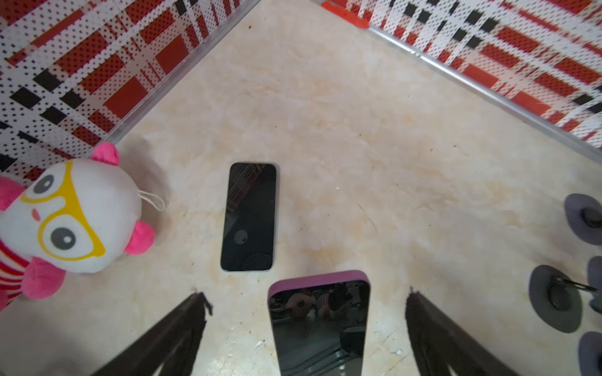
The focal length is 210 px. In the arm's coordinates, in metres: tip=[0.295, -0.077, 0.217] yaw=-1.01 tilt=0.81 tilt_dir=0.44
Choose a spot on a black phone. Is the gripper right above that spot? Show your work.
Black phone: pixel (248, 216)
Where the gripper would land: (294, 295)
Gap right in the picture ≈ -0.053 m
Gap up in the picture ≈ 0.081 m
Picture right, in the arm's axes = (cos(yaw), sin(yaw)) = (cos(-1.01), sin(-1.01)) = (0.532, -0.847)
Picture up, in the arm's axes = (-sin(yaw), cos(yaw)) = (0.847, 0.532)
Move = gap right · picture right + gap up · picture up = -0.053 · (0.532, -0.847) + 0.081 · (0.847, 0.532) = (0.040, 0.088) m
Target = tip + move = (0.295, -0.077) + (0.040, 0.088) = (0.335, 0.011) m
Distance to move = √(0.040² + 0.088²) = 0.097 m
Lined up (within 0.02 m)? 0.097 ≥ 0.02, so no
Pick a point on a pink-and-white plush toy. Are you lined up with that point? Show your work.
Pink-and-white plush toy: pixel (65, 214)
Where the gripper would land: (294, 295)
Gap right in the picture ≈ -0.227 m
Gap up in the picture ≈ 0.065 m
Picture right, in the arm's axes = (cos(yaw), sin(yaw)) = (cos(-1.01), sin(-1.01)) = (0.532, -0.847)
Picture up, in the arm's axes = (-sin(yaw), cos(yaw)) = (0.847, 0.532)
Move = gap right · picture right + gap up · picture up = -0.227 · (0.532, -0.847) + 0.065 · (0.847, 0.532) = (-0.066, 0.227) m
Target = tip + move = (0.295, -0.077) + (-0.066, 0.227) = (0.229, 0.150) m
Distance to move = √((-0.066)² + 0.227²) = 0.236 m
Lined up (within 0.02 m)? 0.236 ≥ 0.02, so no
